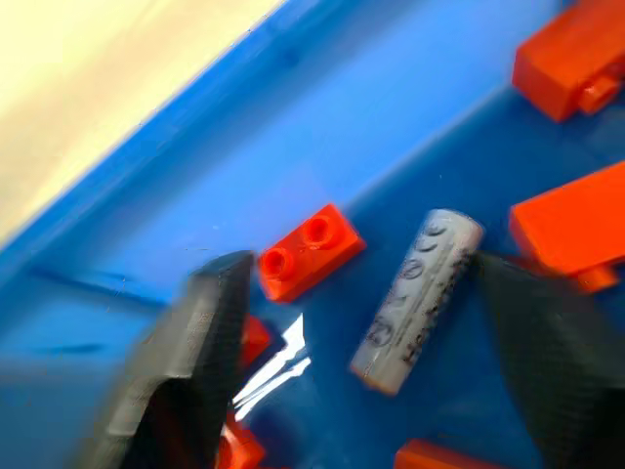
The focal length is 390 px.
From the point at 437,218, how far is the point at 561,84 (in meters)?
0.045

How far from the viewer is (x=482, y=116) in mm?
113

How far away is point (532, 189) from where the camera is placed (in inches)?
4.07

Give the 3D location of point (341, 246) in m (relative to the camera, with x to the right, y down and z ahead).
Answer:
(0.010, 0.004, 0.112)

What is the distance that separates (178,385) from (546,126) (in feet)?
0.367

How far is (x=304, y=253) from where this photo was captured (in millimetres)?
115

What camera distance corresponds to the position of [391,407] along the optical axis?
100mm

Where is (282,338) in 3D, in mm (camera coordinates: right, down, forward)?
(-8, 32, 118)

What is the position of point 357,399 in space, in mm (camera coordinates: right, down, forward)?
(14, 45, 104)

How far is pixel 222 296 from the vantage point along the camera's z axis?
0.244 ft

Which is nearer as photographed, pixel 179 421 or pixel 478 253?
pixel 179 421

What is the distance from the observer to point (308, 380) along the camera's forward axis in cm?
11.1

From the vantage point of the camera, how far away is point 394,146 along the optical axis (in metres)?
0.118

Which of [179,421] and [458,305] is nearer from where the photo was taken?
[179,421]

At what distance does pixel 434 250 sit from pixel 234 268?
0.052 m

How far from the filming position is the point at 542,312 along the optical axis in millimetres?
73

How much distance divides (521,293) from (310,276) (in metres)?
0.056

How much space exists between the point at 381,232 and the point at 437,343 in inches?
1.39

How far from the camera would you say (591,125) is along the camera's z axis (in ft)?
0.333

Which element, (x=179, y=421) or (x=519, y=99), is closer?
(x=179, y=421)
